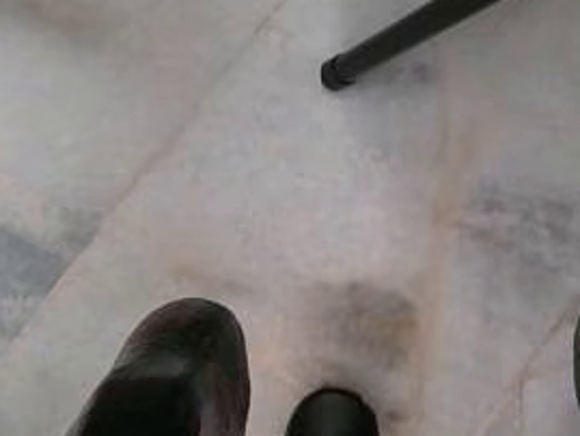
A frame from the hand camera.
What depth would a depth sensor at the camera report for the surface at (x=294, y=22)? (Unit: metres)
0.675 m.
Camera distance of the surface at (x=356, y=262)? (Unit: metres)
0.655 m.
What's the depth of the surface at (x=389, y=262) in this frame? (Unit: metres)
0.653 m.
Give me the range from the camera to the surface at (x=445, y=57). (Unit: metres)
0.664 m.
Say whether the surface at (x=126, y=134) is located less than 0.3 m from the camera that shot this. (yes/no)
No.
